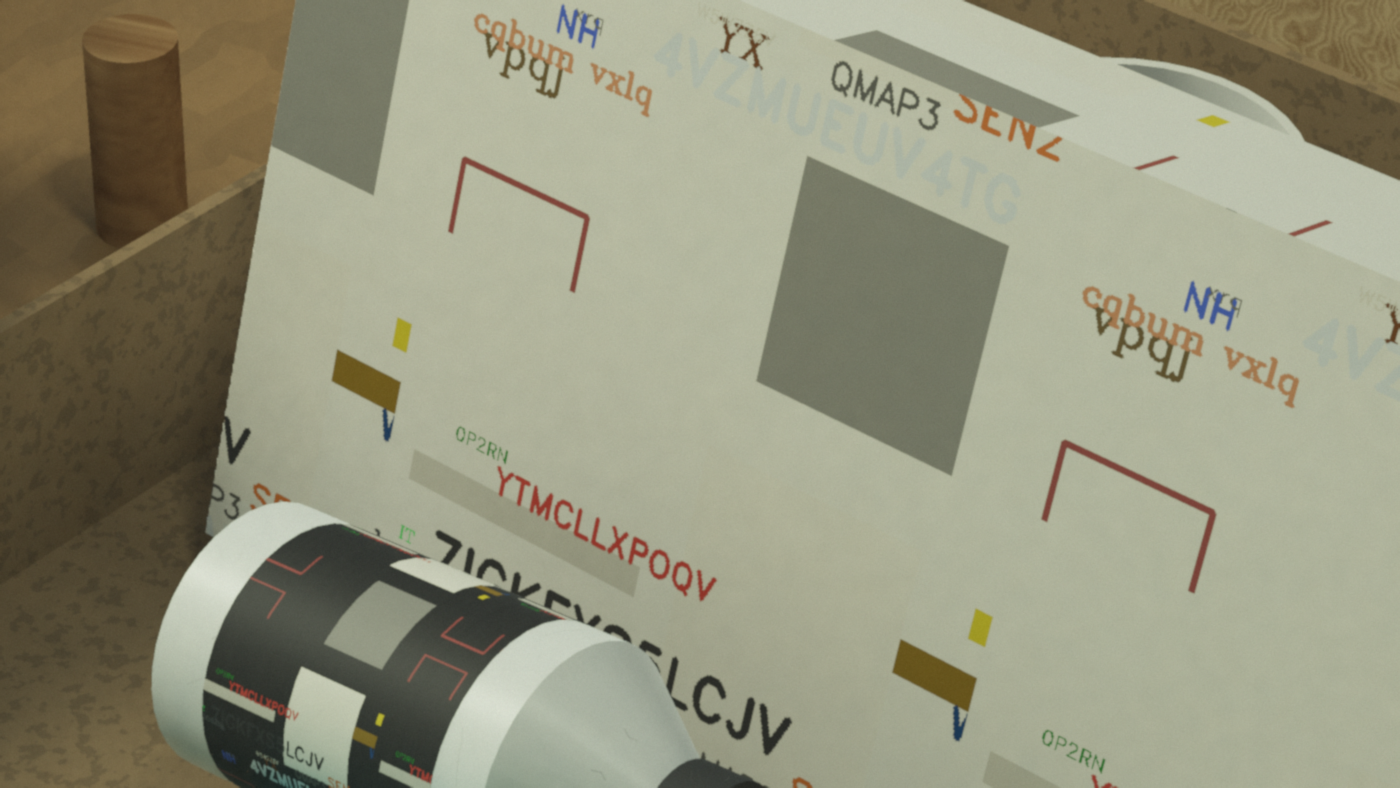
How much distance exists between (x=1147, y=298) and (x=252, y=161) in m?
0.412

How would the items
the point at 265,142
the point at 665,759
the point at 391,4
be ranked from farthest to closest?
the point at 265,142
the point at 391,4
the point at 665,759

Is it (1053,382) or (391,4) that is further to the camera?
(391,4)

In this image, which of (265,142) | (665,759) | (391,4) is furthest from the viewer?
(265,142)

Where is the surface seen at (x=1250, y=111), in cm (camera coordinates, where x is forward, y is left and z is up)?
(103.7, -14.3, 7.3)

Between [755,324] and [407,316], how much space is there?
100 mm

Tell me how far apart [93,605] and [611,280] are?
0.581 feet

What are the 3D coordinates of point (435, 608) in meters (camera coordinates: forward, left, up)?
(0.825, 0.055, -0.044)

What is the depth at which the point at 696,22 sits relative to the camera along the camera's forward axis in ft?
2.823

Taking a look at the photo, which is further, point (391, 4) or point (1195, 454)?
point (391, 4)

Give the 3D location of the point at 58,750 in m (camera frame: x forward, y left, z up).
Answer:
(0.938, 0.151, -0.084)

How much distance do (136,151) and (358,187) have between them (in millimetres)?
183

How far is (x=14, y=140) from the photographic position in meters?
1.158

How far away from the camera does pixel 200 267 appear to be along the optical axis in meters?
1.002

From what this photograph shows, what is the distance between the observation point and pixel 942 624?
854 mm

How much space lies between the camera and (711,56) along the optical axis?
0.860 meters

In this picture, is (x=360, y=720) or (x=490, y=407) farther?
(x=490, y=407)

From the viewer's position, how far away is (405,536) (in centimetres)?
94.2

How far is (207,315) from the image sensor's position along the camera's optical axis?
101.2 centimetres

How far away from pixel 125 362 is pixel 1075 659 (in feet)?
0.914

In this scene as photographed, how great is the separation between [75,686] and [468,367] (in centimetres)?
12.8

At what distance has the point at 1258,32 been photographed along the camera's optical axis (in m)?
1.294

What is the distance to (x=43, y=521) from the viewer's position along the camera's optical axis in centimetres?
99.2
